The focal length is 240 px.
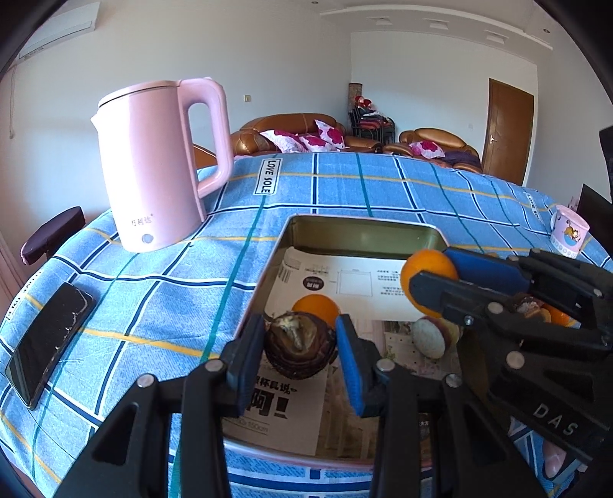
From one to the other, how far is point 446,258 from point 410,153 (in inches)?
132.41

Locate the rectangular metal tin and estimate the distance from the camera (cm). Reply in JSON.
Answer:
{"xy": [364, 229], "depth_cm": 22.1}

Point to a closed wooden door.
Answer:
(505,130)

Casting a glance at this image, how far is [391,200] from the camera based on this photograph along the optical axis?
1.084 feet

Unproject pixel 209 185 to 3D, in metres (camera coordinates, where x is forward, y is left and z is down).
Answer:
(0.294, 0.125, -0.106)

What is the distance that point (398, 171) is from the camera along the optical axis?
0.372 metres

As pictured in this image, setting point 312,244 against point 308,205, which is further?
point 308,205

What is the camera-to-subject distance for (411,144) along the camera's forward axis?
2857mm

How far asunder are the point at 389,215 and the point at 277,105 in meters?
2.961

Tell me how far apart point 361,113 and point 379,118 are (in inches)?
12.79

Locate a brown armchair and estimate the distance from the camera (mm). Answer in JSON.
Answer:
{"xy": [437, 141], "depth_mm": 2801}

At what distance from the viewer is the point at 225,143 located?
269 millimetres

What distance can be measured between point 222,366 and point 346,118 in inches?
178.10

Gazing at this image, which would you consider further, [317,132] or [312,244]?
[317,132]

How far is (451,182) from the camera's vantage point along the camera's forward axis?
0.360m

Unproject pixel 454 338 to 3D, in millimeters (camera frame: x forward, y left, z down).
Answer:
(124, -102, 51)

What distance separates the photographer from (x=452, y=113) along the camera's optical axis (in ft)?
8.765

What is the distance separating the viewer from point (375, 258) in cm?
23.3

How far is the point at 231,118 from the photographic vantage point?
7.025 ft

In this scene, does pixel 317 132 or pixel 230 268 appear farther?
pixel 317 132
